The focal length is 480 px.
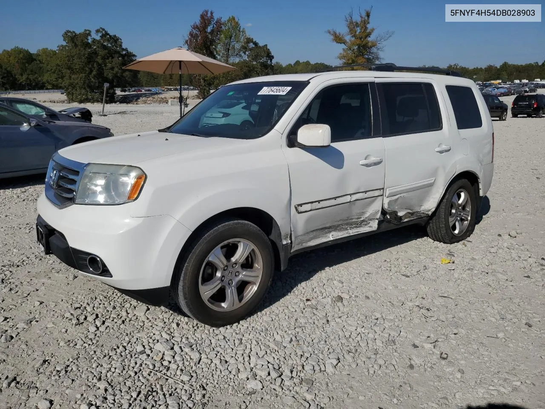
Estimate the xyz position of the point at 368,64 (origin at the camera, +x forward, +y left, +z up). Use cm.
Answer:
(521, -105, 153)

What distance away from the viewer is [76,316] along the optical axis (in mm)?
3711

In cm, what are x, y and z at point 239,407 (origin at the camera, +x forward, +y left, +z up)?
(275, 19, -116)

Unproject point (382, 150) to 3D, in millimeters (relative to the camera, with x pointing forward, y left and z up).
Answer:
(4383, -1012, 497)

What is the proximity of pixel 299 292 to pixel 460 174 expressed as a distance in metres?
2.45

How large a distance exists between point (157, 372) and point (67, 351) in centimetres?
68

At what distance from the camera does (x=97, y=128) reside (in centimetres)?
930

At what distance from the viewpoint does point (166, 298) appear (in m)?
3.28

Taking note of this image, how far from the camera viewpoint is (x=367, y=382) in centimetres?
298

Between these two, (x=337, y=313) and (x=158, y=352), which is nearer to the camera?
(x=158, y=352)

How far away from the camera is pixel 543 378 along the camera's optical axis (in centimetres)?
302

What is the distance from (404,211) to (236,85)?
210 centimetres

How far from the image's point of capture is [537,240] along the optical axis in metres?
5.72

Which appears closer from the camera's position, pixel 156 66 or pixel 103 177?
pixel 103 177

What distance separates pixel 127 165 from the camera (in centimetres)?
318

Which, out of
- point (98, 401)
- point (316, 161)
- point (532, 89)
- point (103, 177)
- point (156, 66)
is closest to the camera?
point (98, 401)

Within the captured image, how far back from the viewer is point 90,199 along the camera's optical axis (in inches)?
127

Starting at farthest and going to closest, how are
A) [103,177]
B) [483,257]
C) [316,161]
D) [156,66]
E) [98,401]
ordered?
1. [156,66]
2. [483,257]
3. [316,161]
4. [103,177]
5. [98,401]

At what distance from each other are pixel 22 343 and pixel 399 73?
4.13 metres

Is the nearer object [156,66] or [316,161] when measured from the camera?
[316,161]

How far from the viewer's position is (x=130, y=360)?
3164 mm

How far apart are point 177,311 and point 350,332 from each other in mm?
1390

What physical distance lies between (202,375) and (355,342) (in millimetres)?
1117
